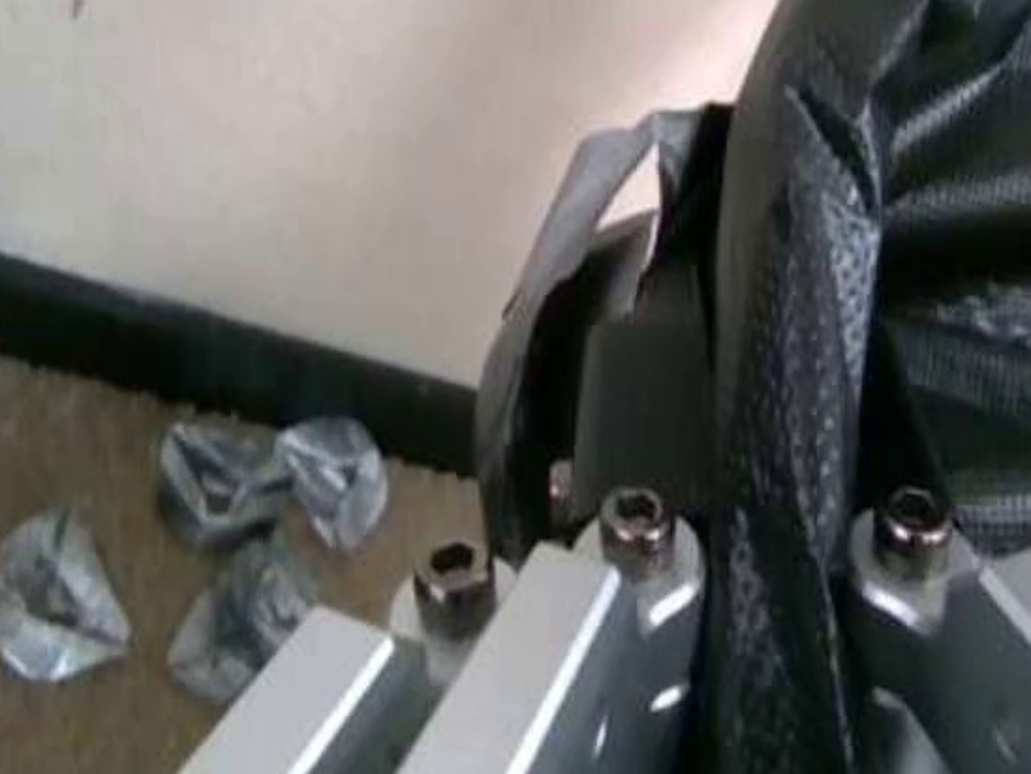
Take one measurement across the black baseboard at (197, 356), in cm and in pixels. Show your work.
Real size ≈ 4.4 cm
Edges: (185, 401), (209, 314)
Size in the image = √((209 - 185)² + (401 - 314)²) = 90 px
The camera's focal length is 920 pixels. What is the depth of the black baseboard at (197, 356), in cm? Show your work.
Distance from the camera = focal length × real size / size in the image = 920 × 4.4 / 90 = 45.0 cm
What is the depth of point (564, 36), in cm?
36.9
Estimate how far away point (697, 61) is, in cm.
38.4
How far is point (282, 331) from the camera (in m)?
0.450
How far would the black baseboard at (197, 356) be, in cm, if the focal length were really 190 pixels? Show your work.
Distance from the camera = focal length × real size / size in the image = 190 × 4.4 / 90 = 9.3 cm
